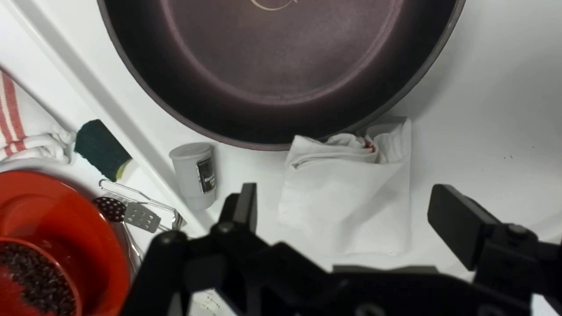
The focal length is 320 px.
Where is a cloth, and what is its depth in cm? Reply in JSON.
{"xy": [344, 203], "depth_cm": 28.5}
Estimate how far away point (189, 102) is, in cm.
32.5
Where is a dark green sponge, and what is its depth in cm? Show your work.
Location: (98, 147)
Opposite edges: (80, 129), (124, 166)
Size in pixels = sqrt((124 - 80)^2 + (166 - 129)^2) = 57 px
Real size: about 6.9 cm
Depth = focal length * real size / size in pixels = 320 * 6.9 / 57 = 38.7 cm
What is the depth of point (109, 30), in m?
0.301
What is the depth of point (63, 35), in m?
0.370
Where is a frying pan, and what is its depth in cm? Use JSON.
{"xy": [266, 70], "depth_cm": 33.5}
